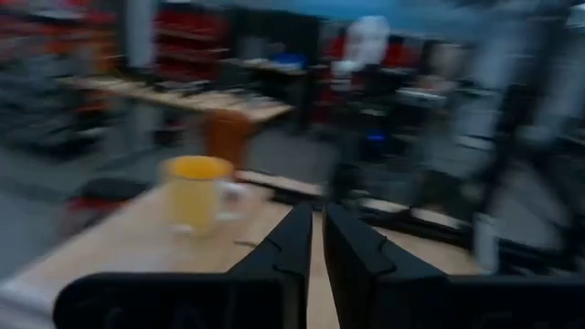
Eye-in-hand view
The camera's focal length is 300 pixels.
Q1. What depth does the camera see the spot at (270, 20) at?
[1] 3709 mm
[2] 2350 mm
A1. [1] 3709 mm

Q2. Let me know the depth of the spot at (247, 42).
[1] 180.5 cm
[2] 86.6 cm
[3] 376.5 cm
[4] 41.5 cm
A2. [3] 376.5 cm

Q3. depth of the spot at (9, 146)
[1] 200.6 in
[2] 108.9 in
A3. [2] 108.9 in

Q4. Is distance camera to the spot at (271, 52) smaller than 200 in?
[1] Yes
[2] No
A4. [1] Yes

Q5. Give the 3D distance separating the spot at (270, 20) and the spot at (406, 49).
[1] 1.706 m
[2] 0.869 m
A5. [1] 1.706 m

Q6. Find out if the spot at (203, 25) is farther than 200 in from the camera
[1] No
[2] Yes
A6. [1] No

